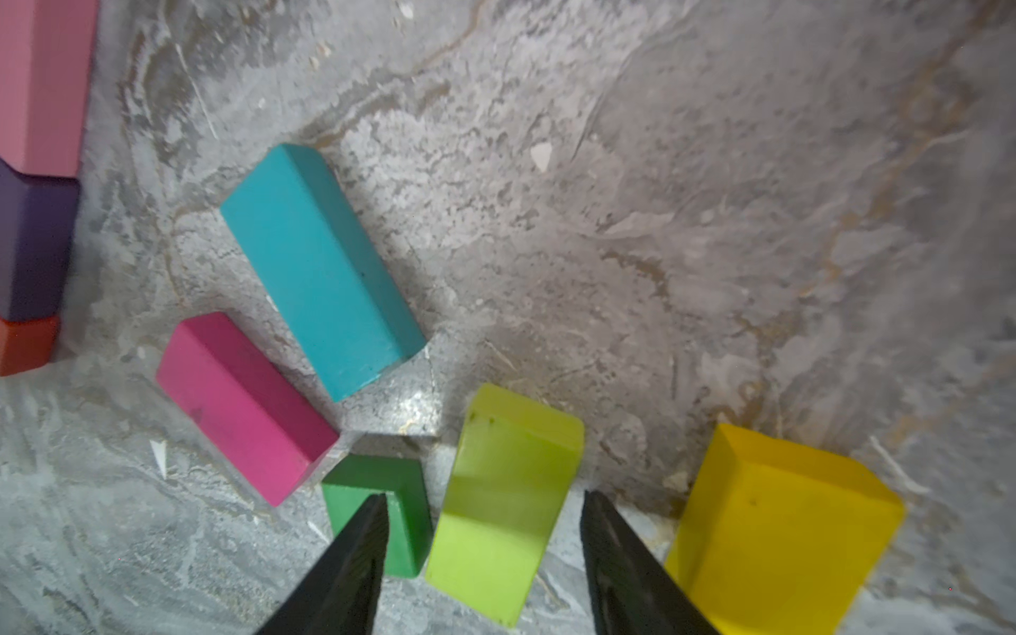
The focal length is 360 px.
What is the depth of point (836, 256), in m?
0.075
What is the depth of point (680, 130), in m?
0.078
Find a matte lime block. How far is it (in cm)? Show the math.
Position in the image: (520, 442)
Opposite edges: (448, 485), (553, 526)
Apparent size = √((553 − 448)² + (526 − 485)²) = 113 px
True size ≈ 2.9 cm
Depth = focal length × true size / apparent size = 360 × 2.9 / 113 = 9.2 cm
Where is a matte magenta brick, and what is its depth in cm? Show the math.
Position in the image: (217, 375)
Opposite edges: (206, 435), (277, 369)
Apparent size = √((277 − 206)² + (435 − 369)²) = 97 px
True size ≈ 3.2 cm
Depth = focal length × true size / apparent size = 360 × 3.2 / 97 = 11.9 cm
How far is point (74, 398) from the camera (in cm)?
16.7
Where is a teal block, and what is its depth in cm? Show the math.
Position in the image: (287, 212)
Opposite edges: (270, 296), (368, 237)
Apparent size = √((368 − 270)² + (296 − 237)²) = 114 px
True size ≈ 3.1 cm
Depth = focal length × true size / apparent size = 360 × 3.1 / 114 = 9.8 cm
